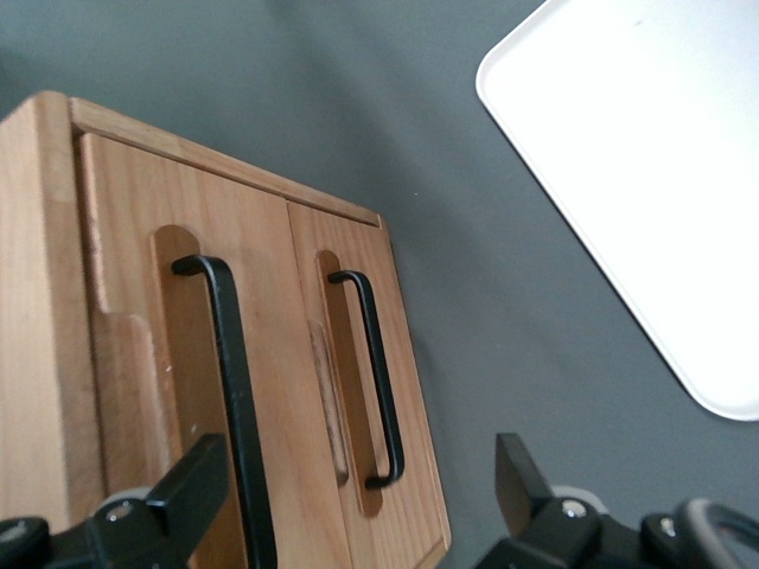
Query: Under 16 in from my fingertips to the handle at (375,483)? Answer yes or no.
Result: yes
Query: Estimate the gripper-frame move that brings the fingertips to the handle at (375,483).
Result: right: 0.1 in; down: 4.6 in; forward: 6.7 in
